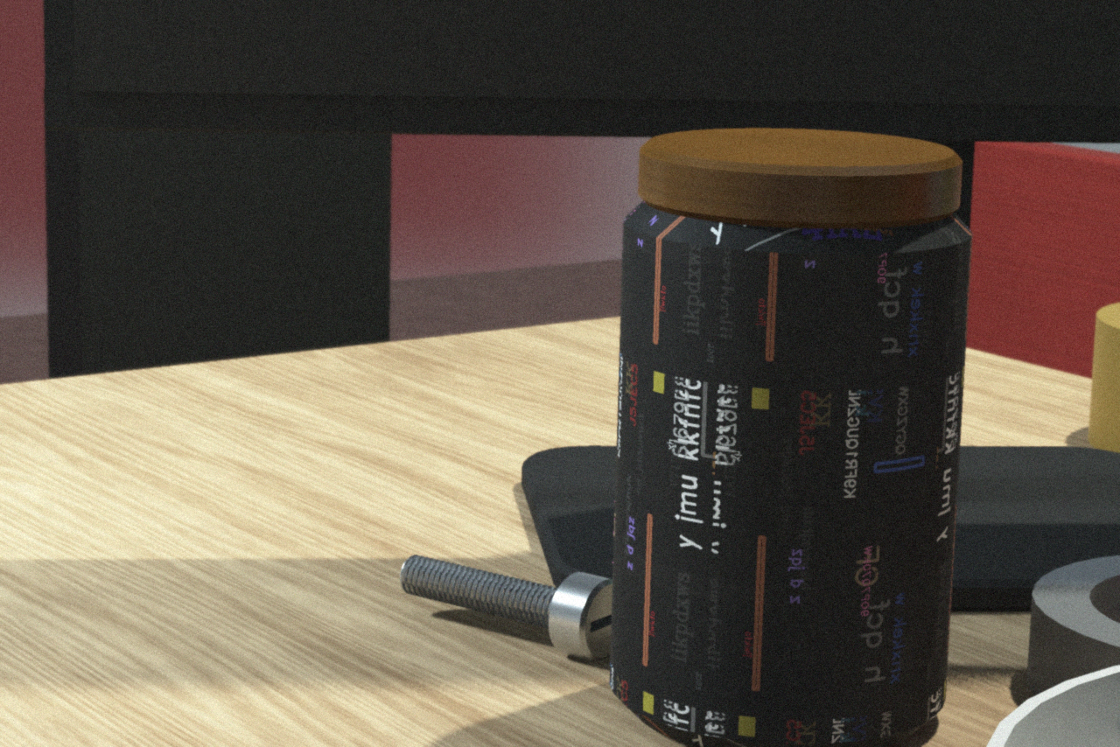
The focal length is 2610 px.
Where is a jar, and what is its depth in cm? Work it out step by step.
Pixel: (788, 436)
Edges: (617, 433), (960, 444)
Size in the image = √((960 - 617)² + (444 - 433)²) = 343 px
True size ≈ 8.5 cm
Depth = focal length × true size / size in the image = 2610 × 8.5 / 343 = 64.7 cm
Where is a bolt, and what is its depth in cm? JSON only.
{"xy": [522, 601], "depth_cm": 72.2}
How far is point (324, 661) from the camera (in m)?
0.707
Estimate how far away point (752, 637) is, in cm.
63.1
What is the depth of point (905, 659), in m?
0.641
